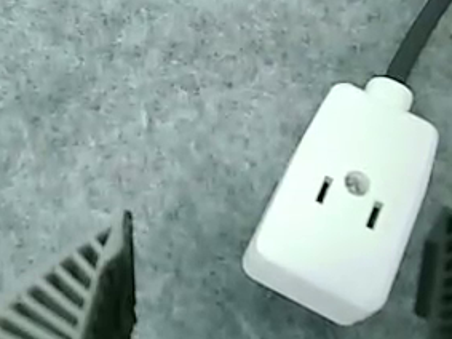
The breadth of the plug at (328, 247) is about 29 millimetres.
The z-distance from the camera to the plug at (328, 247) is 149 millimetres.
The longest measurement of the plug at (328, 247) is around 57 millimetres.
